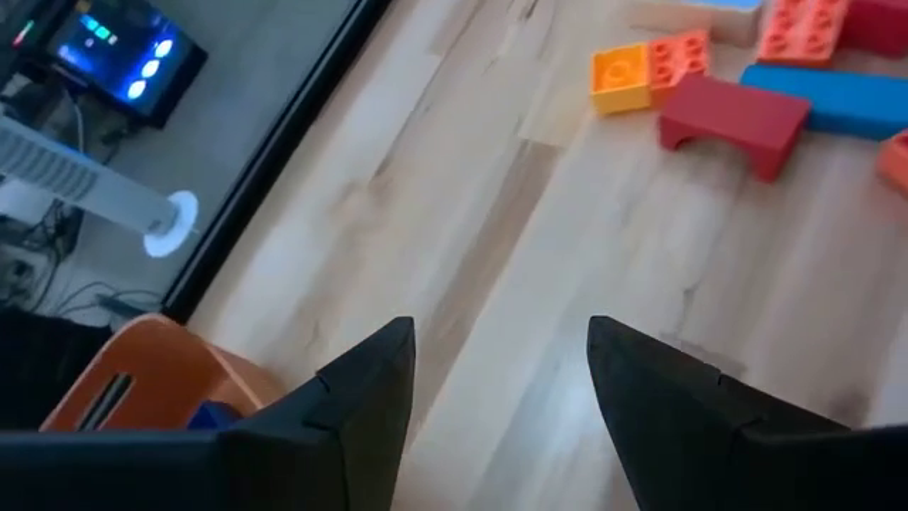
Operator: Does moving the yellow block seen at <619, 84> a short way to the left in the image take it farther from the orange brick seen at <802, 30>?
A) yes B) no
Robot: A)
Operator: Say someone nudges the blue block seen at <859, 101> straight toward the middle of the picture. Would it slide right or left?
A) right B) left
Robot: B)
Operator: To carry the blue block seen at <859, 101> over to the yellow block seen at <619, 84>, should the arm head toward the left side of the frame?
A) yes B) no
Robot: A)
